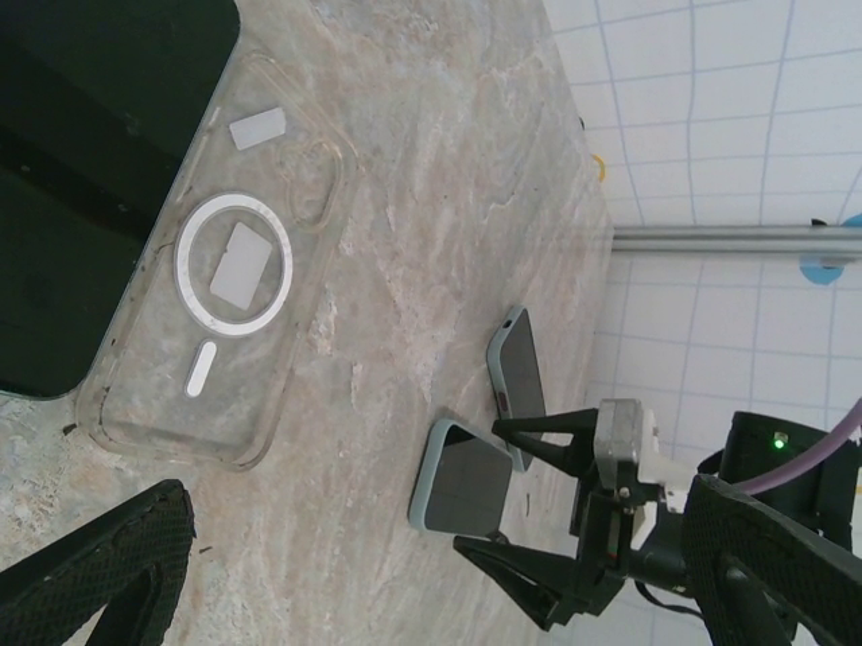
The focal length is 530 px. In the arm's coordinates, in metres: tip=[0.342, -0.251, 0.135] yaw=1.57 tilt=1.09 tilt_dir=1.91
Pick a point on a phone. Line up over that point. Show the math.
Phone: at (465, 474)
Spot straight below the gripper: (66, 402)
Gap right in the image: about 0.239 m
Gap up in the image: about -0.122 m
Image right, in the arm's axes = (cos(yaw), sin(yaw)) = (cos(1.57), sin(1.57)) = (0.001, 1.000)
Image up, in the arm's axes = (-sin(yaw), cos(yaw)) = (-1.000, 0.001)
Move = gap right * image right + gap up * image up = 0.239 * (0.001, 1.000) + (-0.122) * (-1.000, 0.001) = (0.122, 0.239) m
New position = tip + move = (0.342, -0.251) + (0.122, 0.239) = (0.464, -0.012) m
Distance to move = sqrt(0.122^2 + 0.239^2) = 0.268 m
Lined up before the move (within 0.02 m)? 0.268 >= 0.02, so no
